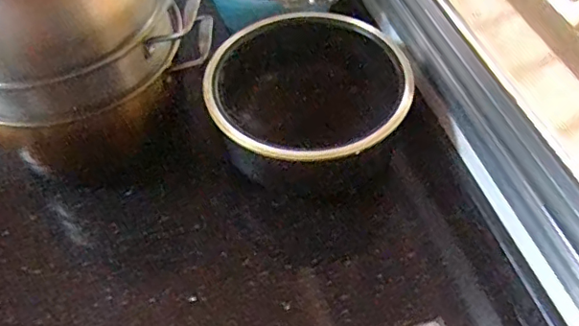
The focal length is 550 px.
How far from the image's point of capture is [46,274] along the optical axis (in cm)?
64.7

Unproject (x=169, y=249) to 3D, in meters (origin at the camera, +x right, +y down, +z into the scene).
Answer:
(-0.142, 0.103, 0.656)

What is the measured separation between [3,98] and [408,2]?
48.1cm

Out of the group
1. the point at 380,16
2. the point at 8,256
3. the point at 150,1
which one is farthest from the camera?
the point at 380,16

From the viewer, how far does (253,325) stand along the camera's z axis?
592 mm

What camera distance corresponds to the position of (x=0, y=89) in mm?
548

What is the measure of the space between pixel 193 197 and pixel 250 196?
0.240 ft

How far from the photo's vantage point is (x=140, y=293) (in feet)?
2.049

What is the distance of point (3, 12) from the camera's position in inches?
20.25

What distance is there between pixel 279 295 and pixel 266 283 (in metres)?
0.020

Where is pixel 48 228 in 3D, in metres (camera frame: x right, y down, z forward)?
(-0.296, 0.081, 0.683)

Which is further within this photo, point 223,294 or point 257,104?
point 257,104

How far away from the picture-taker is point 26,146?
623 millimetres

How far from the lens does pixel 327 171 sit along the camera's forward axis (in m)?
0.673

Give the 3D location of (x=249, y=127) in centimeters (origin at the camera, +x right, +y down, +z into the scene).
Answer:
(-5.0, -4.6, 70.5)

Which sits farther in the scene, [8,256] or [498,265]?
[8,256]

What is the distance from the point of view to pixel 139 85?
615 millimetres

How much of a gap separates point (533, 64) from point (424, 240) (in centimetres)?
26.4

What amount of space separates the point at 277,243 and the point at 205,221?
9.4 centimetres

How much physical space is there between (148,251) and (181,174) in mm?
104

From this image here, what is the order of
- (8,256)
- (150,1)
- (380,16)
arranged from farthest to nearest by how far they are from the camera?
(380,16) → (8,256) → (150,1)

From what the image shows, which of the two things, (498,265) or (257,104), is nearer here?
(498,265)

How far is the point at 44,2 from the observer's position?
0.514 metres
